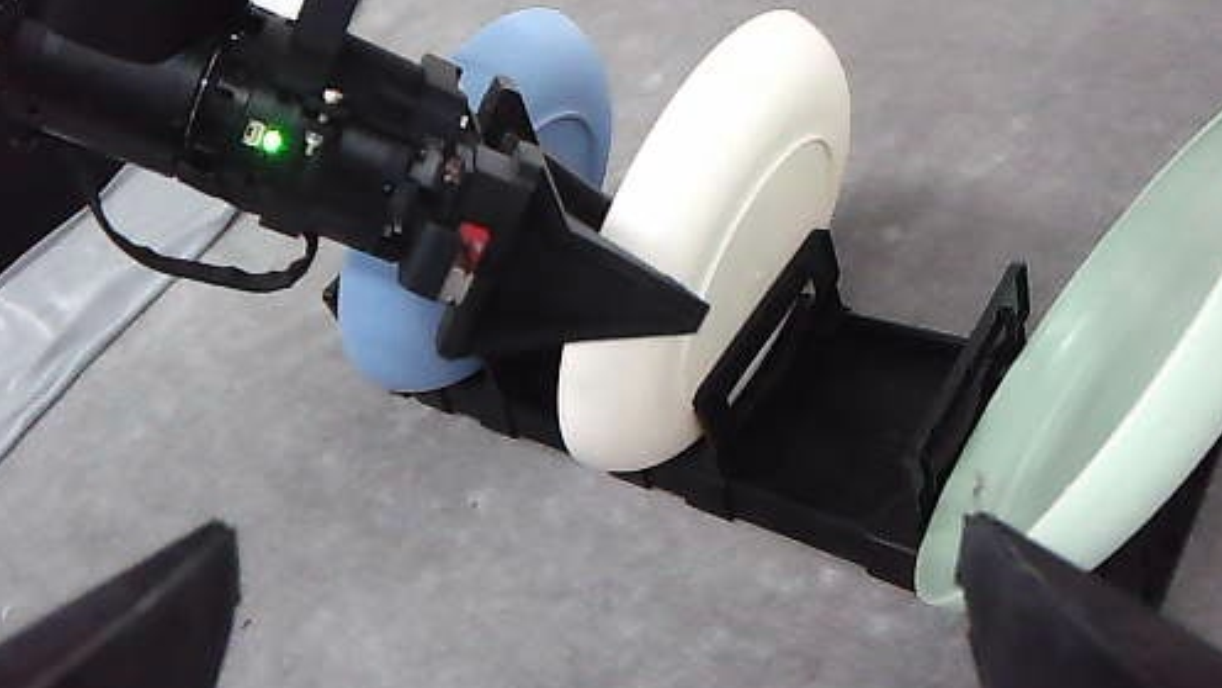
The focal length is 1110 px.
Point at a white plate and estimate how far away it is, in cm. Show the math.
Location: (735, 173)
Edge pixels: (570, 452), (826, 39)
Apparent size = √((826 - 570)² + (452 - 39)²) = 486 px
Physical size ≈ 18.4 cm
Distance from the camera = focal length · physical size / apparent size = 1110 · 18.4 / 486 = 42.0 cm
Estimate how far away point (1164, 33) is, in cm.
61.4
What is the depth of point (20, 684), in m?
0.087
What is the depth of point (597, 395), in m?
0.398
